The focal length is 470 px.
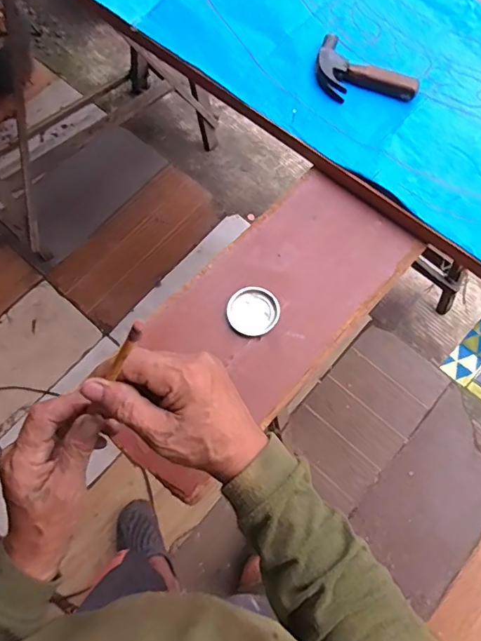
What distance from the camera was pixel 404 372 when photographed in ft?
4.773

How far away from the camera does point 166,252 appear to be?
1636mm

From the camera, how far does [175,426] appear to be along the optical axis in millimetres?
339

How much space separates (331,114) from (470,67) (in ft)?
0.778

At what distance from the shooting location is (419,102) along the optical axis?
26.33 inches

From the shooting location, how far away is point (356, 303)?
60.0 centimetres

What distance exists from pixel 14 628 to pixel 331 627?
0.243m

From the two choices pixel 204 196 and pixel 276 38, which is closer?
pixel 276 38

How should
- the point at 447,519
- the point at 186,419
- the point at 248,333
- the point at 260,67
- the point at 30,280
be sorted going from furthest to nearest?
the point at 30,280 → the point at 447,519 → the point at 260,67 → the point at 248,333 → the point at 186,419

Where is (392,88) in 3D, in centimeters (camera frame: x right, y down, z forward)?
(22.1, -33.8, 67.2)

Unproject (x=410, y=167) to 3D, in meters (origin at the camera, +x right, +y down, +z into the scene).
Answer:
(0.236, -0.212, 0.642)

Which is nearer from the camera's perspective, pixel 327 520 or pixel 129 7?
pixel 327 520

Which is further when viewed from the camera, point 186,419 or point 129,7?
point 129,7

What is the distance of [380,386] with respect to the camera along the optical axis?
1451mm

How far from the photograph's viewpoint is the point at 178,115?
176.0cm

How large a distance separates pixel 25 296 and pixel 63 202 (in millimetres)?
340

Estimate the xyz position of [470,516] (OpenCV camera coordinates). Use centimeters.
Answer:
(65.8, 56.1, 134.2)

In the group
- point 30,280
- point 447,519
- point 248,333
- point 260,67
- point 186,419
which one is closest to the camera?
point 186,419

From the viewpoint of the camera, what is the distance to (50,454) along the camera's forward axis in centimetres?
39.6

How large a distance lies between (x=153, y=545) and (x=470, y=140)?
1170 millimetres

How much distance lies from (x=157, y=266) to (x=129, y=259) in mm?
99

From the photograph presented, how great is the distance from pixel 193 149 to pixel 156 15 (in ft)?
3.300

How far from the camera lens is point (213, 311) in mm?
595
